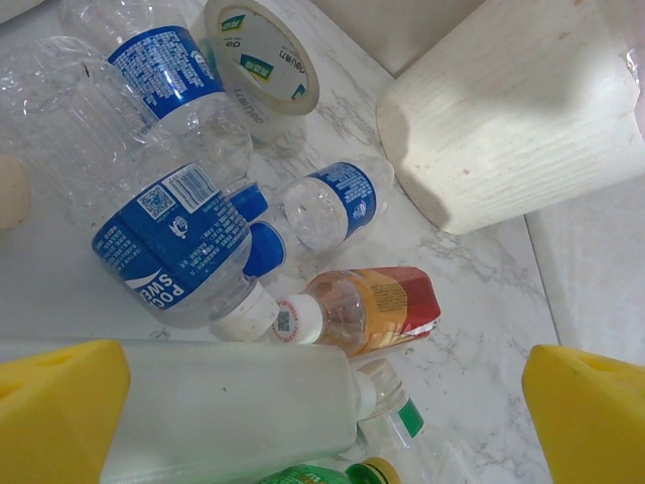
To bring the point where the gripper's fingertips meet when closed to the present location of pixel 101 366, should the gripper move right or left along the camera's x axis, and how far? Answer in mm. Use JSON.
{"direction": "left", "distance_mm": 49}

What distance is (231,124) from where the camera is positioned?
0.23m

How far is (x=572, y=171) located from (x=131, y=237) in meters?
0.38

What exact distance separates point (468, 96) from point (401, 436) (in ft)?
1.01

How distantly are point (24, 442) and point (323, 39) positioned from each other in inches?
18.67

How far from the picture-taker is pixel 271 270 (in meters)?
0.24

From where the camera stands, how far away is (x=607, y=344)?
0.63m

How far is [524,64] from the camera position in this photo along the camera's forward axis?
1.120 feet

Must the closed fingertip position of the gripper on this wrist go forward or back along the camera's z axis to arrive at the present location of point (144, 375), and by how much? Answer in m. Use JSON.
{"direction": "forward", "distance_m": 0.048}

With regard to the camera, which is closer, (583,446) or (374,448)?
(583,446)

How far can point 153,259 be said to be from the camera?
0.17 m

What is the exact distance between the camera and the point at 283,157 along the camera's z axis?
0.33 metres

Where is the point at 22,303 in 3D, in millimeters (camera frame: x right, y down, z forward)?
(-132, 28, 173)

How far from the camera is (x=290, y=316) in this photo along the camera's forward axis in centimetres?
22.8

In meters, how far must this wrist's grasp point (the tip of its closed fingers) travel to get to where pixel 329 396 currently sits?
0.11

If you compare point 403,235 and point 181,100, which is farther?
point 403,235

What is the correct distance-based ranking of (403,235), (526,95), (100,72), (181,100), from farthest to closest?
(403,235)
(526,95)
(181,100)
(100,72)

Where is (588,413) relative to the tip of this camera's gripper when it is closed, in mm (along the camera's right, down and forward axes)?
(49, 3, -22)

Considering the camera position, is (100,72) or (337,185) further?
(337,185)

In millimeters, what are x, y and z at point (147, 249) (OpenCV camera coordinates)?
(-75, 4, 170)

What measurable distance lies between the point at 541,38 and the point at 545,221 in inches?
21.14

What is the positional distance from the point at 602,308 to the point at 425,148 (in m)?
0.48

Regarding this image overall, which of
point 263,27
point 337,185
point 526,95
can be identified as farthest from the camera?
point 526,95

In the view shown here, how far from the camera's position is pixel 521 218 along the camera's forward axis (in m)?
0.74

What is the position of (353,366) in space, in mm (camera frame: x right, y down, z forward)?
(24, 96, 299)

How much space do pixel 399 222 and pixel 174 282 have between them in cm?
29.4

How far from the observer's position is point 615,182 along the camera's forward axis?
38.3 cm
